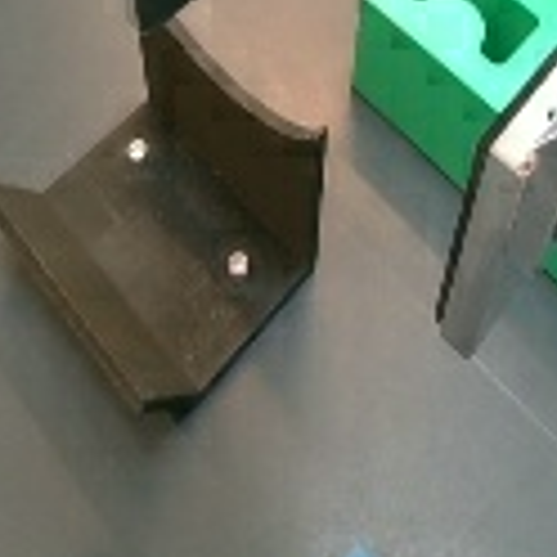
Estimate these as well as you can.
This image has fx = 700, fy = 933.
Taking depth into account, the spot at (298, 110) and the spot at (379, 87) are 45mm apart.
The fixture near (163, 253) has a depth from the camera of 338mm.
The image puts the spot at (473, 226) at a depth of 117mm.
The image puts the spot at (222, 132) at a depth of 335mm.
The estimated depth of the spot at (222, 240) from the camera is 343mm.
